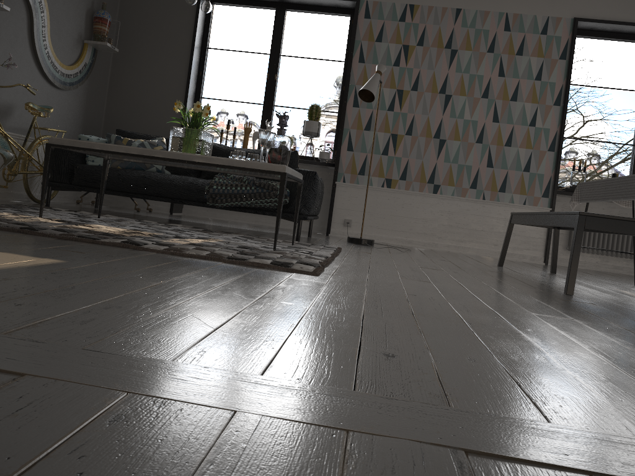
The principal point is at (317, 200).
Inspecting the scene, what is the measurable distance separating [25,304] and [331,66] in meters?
37.3

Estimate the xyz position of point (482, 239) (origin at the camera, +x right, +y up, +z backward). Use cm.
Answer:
(175, -42, -584)

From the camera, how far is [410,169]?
5945 millimetres

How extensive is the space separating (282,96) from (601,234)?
33033mm

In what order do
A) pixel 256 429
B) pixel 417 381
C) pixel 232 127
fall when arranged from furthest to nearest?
pixel 232 127
pixel 417 381
pixel 256 429

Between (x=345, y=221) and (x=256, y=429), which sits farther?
(x=345, y=221)

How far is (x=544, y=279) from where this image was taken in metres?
3.77

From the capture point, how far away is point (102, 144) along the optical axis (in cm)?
322

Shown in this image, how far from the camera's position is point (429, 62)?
5.95 metres

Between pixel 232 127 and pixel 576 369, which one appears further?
pixel 232 127

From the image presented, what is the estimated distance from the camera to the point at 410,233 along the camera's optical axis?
5.93 m

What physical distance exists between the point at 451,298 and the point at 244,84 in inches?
1459

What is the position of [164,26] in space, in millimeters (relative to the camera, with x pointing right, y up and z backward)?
(-1749, 1994, -6279)

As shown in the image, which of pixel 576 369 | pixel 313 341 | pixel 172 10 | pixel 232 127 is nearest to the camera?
pixel 313 341

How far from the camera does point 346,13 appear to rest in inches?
246

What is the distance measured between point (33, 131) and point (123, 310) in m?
4.50

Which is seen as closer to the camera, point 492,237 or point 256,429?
point 256,429

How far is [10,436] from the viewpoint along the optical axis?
0.61 meters

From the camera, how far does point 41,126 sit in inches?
205

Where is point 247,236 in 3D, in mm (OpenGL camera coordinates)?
(-507, -261, -3986)

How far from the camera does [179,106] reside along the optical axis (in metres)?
3.47

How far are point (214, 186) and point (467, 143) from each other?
2.90 m

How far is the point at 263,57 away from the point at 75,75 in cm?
3333
